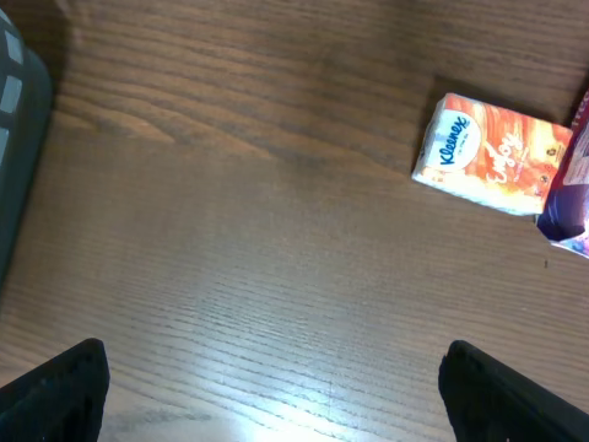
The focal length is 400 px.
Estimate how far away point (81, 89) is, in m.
0.29
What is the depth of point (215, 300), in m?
0.28
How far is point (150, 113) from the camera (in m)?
0.28
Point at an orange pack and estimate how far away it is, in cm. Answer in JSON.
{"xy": [493, 149], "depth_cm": 22.9}
